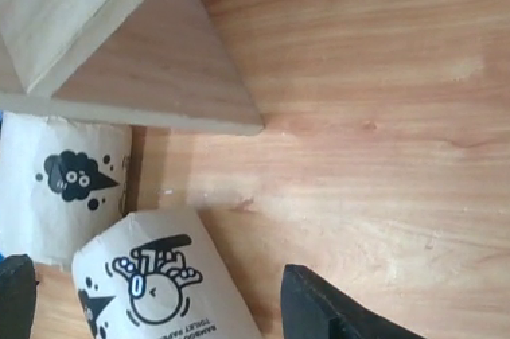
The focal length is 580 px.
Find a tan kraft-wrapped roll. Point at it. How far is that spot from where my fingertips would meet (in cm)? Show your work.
Where the fingertips would meet: pixel (155, 271), depth: about 14.9 cm
Tan kraft-wrapped roll: pixel (174, 331), depth: about 37.3 cm
Ahead = object depth - fingertip depth = 37.3 - 14.9 = 22.4 cm
Right of the fingertips: about 0.3 cm
Down from the fingertips: about 6.6 cm
Distance = sqrt(ahead^2 + right^2 + down^2) = sqrt(22.4^2 + 0.3^2 + 6.6^2) = 23.4 cm
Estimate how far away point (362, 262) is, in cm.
38.5
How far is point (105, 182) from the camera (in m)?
0.458
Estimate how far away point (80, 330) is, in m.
0.565
